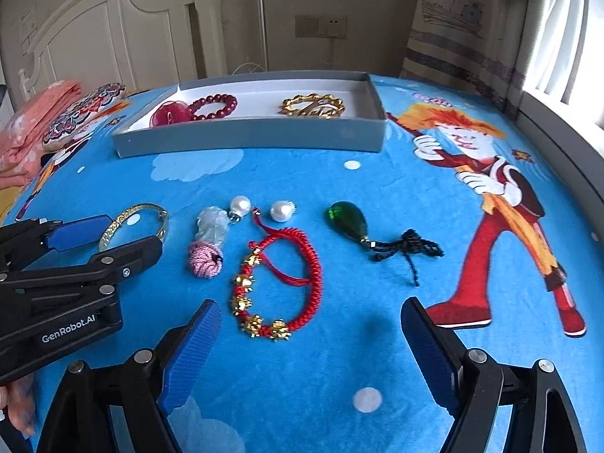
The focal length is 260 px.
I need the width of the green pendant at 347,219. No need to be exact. around 20mm
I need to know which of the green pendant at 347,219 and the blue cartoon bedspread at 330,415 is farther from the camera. the green pendant
